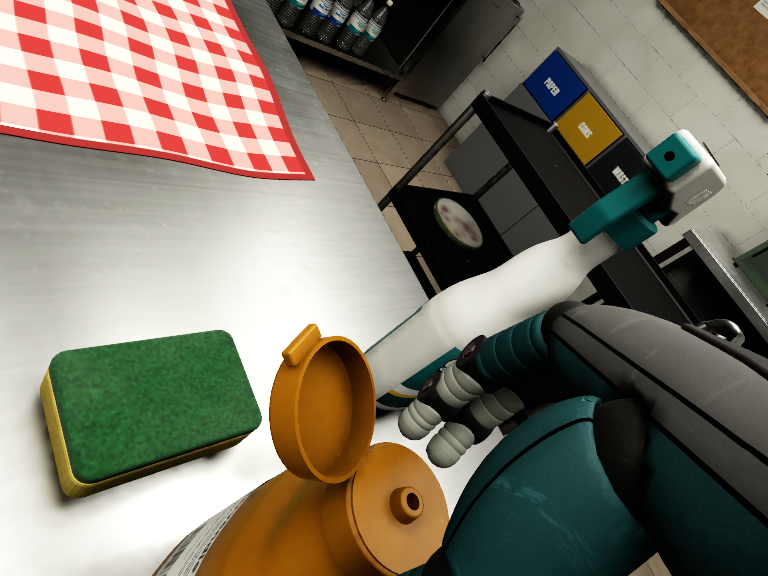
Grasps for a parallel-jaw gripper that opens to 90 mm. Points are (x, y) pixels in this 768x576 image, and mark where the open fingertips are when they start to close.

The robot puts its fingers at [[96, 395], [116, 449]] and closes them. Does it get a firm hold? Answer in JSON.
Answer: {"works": false, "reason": "too_narrow"}

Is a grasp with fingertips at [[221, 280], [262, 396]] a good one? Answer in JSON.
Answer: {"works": false, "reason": "misses"}

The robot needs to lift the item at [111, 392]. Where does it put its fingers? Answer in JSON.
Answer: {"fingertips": [[191, 331], [231, 470]]}

